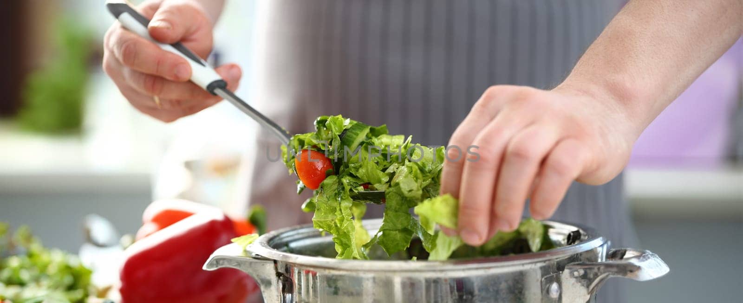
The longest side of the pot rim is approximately 22.0 cm.
